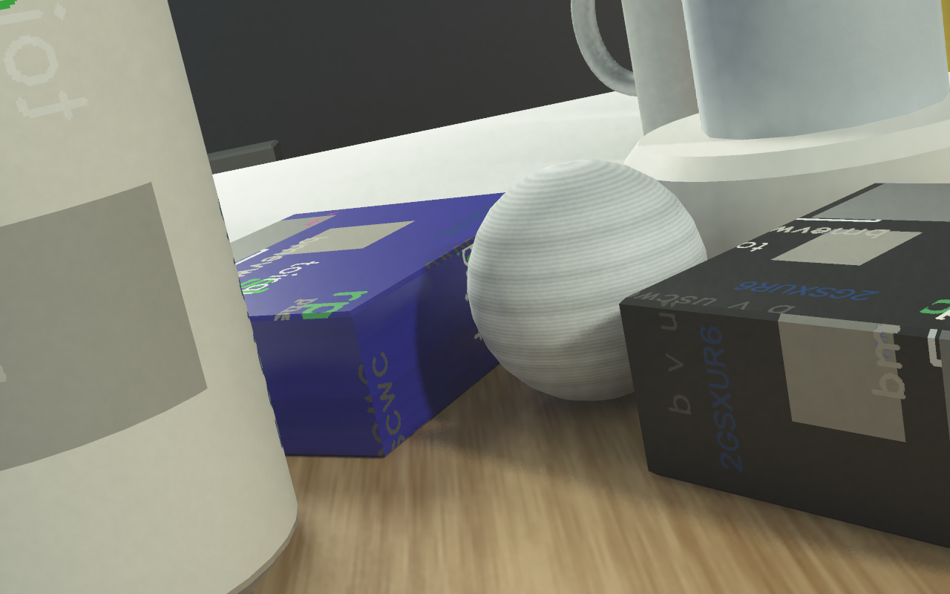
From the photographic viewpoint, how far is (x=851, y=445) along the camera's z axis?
0.498 feet

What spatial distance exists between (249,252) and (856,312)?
162 mm

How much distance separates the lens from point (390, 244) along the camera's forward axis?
0.829 feet

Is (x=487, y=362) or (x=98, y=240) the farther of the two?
(x=487, y=362)

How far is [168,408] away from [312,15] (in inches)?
168.00

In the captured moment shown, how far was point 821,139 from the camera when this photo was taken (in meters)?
0.227

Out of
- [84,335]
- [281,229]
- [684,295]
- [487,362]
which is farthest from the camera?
[281,229]

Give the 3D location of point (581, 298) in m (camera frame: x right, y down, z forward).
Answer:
(0.017, 0.000, 0.195)

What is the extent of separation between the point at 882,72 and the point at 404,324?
103mm

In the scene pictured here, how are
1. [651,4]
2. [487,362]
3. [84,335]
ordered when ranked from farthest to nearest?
[651,4] > [487,362] > [84,335]

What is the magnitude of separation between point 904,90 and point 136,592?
16.7cm

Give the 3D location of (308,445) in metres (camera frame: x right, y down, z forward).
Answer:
(-0.030, 0.027, 0.219)

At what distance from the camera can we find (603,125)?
1.840ft

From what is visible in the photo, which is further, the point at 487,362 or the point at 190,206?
the point at 487,362

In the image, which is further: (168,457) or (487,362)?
(487,362)

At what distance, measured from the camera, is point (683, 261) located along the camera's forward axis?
201 millimetres

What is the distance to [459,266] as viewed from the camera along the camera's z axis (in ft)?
0.775

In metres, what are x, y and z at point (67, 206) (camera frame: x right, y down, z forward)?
(-0.048, -0.011, 0.144)

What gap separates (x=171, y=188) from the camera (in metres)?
0.157

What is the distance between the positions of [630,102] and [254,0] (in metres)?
3.983

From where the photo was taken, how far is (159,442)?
154 millimetres

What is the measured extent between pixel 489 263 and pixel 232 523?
6.5 centimetres

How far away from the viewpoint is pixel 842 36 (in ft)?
0.750
